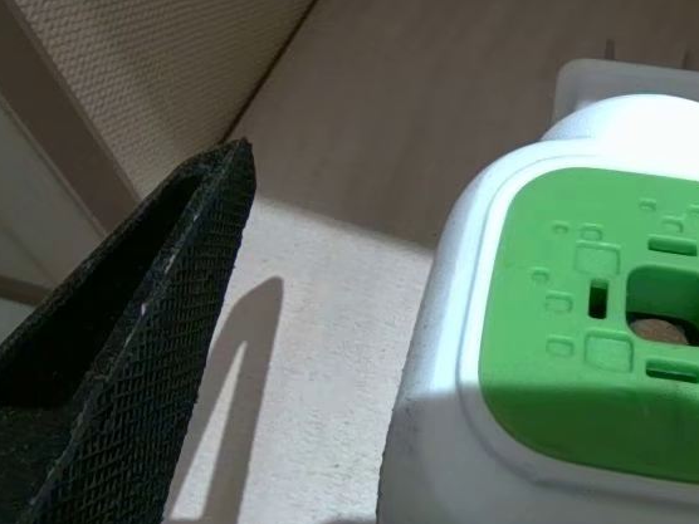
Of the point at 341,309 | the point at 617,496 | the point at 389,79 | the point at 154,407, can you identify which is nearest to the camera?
the point at 617,496

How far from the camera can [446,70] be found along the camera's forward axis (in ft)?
0.654

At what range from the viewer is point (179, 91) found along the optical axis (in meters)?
0.173

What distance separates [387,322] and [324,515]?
0.039m

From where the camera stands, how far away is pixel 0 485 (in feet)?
0.248

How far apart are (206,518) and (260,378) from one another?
27 millimetres

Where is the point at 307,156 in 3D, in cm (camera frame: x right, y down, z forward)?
(-0.9, -2.4, 19.1)

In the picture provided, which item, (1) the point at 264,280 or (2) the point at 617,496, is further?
(1) the point at 264,280

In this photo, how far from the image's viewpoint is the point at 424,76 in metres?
0.199

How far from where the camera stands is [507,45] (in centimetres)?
20.1

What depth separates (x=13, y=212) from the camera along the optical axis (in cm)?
83.1

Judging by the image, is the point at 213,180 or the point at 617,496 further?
the point at 213,180

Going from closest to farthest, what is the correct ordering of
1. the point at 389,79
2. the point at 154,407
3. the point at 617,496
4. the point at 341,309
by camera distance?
the point at 617,496 < the point at 154,407 < the point at 341,309 < the point at 389,79

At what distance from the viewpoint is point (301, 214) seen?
184 millimetres

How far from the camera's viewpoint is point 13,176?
759 mm

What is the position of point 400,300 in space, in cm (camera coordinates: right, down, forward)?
(1.1, 0.8, 17.1)

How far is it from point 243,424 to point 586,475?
9.9 centimetres

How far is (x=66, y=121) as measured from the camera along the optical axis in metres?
0.154

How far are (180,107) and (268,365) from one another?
0.184 ft

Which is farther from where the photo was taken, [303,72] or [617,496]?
[303,72]

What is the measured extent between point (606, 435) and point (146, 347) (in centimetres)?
4.9

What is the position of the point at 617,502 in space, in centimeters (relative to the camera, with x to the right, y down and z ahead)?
(2.4, 2.2, 7.3)

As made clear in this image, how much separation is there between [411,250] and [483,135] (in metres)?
0.035
